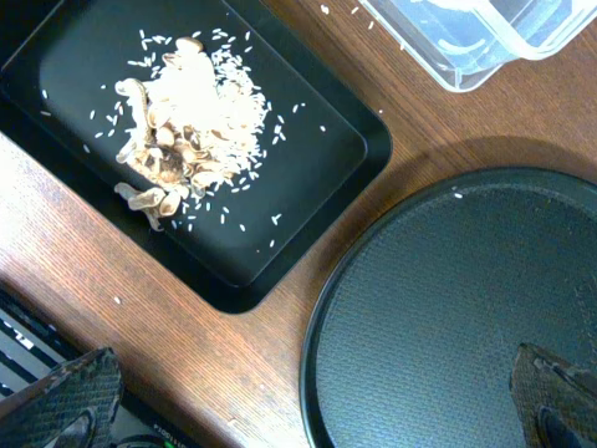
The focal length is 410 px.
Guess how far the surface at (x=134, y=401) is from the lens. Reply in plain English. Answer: The surface at (x=134, y=401) sits 34 cm from the camera.
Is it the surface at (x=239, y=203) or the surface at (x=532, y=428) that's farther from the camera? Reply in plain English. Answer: Of the surface at (x=239, y=203) and the surface at (x=532, y=428), the one farther from the camera is the surface at (x=239, y=203).
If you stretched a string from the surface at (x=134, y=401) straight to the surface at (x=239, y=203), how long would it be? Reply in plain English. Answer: The surface at (x=134, y=401) and the surface at (x=239, y=203) are 18 cm apart.
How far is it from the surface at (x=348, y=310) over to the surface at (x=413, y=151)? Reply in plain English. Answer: Straight-line distance, the surface at (x=348, y=310) to the surface at (x=413, y=151): 15 cm.
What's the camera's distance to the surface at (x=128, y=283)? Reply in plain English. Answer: The camera is separated from the surface at (x=128, y=283) by 34 cm.
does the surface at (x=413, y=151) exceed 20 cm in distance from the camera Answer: yep
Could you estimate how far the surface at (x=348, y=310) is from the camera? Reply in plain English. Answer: The estimated depth of the surface at (x=348, y=310) from the camera is 35 cm.
